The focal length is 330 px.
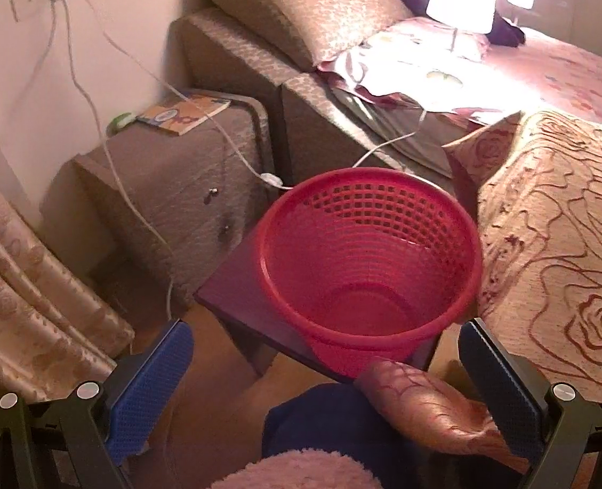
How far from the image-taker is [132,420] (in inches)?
2.75

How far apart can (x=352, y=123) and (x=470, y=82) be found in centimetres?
36.6

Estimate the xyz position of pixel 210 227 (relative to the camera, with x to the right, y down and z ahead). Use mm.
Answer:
(-241, -45, 857)

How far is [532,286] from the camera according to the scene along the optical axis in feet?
0.543

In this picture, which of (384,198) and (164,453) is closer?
(384,198)

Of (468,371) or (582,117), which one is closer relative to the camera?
(468,371)

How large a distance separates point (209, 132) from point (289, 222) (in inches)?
20.71

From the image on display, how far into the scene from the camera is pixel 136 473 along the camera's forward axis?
0.607 meters

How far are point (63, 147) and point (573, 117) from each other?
111.6 cm

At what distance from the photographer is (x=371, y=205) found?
365 mm

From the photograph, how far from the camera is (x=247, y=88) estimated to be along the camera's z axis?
842 millimetres

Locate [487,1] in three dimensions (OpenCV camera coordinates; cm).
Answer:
(42.4, -56.6, 51.6)

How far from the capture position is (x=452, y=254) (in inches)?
12.06

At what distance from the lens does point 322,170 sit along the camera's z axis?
0.893 meters

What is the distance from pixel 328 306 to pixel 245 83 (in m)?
0.688

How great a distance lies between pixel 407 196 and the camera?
34.3 cm

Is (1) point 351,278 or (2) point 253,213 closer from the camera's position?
(1) point 351,278

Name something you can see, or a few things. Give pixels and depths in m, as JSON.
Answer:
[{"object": "bed", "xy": [564, 303], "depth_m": 0.150}, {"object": "dark stool", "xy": [243, 299], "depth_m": 0.475}, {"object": "booklet", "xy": [185, 114], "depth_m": 0.812}, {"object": "nightstand", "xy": [175, 192], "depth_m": 0.713}, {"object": "red basket", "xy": [367, 260], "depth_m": 0.420}]
